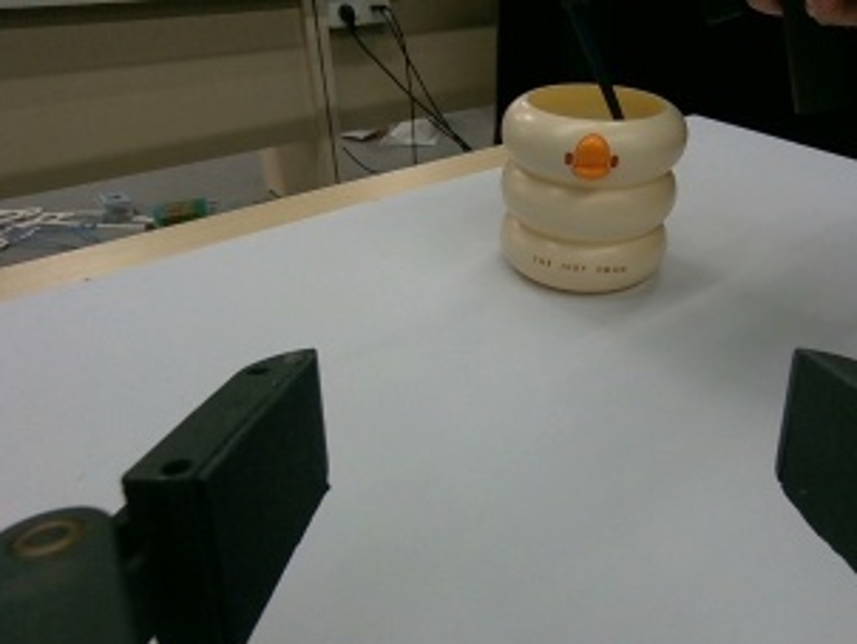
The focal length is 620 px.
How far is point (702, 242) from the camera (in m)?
0.432
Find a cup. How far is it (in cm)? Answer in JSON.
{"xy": [585, 174], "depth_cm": 31.4}
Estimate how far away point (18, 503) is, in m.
0.231
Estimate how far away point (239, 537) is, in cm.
7.0
